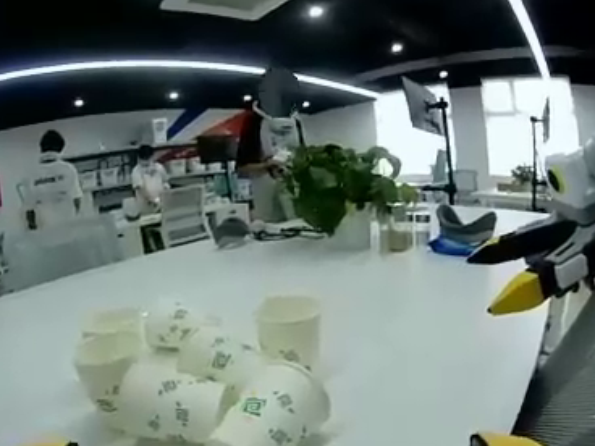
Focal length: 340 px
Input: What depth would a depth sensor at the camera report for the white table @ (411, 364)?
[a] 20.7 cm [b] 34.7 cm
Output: [b] 34.7 cm
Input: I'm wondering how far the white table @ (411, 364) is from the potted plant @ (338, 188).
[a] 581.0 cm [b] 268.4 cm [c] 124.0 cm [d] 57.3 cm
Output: [d] 57.3 cm
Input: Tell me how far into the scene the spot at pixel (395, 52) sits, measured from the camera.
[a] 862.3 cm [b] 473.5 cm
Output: [b] 473.5 cm
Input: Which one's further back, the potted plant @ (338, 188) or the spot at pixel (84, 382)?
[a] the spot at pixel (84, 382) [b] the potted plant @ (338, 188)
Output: [b] the potted plant @ (338, 188)
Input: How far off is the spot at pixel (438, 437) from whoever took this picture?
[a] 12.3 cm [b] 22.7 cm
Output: [b] 22.7 cm
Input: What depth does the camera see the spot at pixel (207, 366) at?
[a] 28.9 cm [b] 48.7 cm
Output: [a] 28.9 cm
